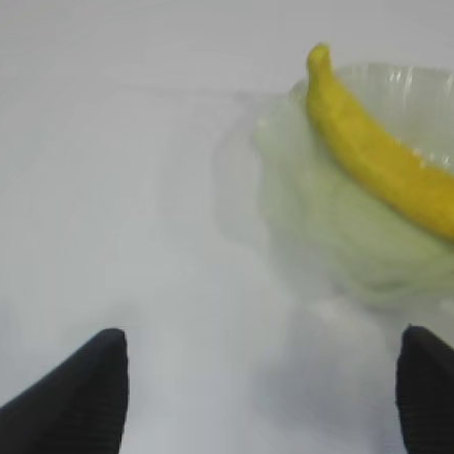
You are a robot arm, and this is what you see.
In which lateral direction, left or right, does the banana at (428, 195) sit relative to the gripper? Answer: right
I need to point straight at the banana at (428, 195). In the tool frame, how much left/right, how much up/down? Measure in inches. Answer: right: 4.6 / down: 1.2
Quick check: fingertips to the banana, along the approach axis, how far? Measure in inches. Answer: 9.3
